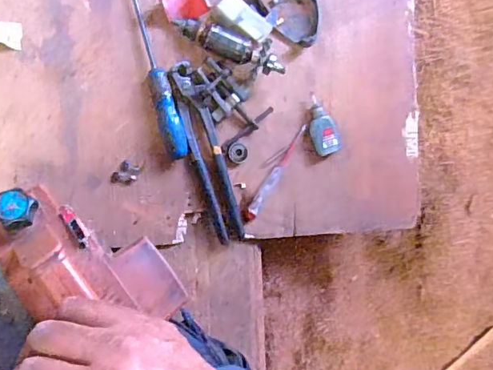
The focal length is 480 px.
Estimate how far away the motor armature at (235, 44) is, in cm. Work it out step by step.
Edge pixels: (173, 21), (285, 71)
True size parallel to the image plane ≈ 14.7 cm
Size in pixels = √((285 − 173)² + (71 − 21)²) = 123 px
Depth = focal length × true size / size in pixels = 480 × 14.7 / 123 = 57.4 cm
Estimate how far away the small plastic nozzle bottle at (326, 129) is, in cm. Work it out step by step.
Edge pixels: (311, 96), (330, 155)
True size parallel to the image plane ≈ 8.0 cm
Size in pixels = √((330 − 311)² + (155 − 96)²) = 62 px
Depth = focal length × true size / size in pixels = 480 × 8.0 / 62 = 61.9 cm
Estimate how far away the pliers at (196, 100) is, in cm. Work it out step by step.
Edge pixels: (185, 62), (243, 239)
True size parallel to the image plane ≈ 22.4 cm
Size in pixels = √((243 − 185)² + (239 − 62)²) = 186 px
Depth = focal length × true size / size in pixels = 480 × 22.4 / 186 = 57.8 cm
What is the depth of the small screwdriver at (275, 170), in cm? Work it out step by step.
Edge pixels: (306, 125), (245, 221)
True size parallel to the image plane ≈ 14.4 cm
Size in pixels = √((306 − 245)² + (221 − 125)²) = 114 px
Depth = focal length × true size / size in pixels = 480 × 14.4 / 114 = 60.6 cm
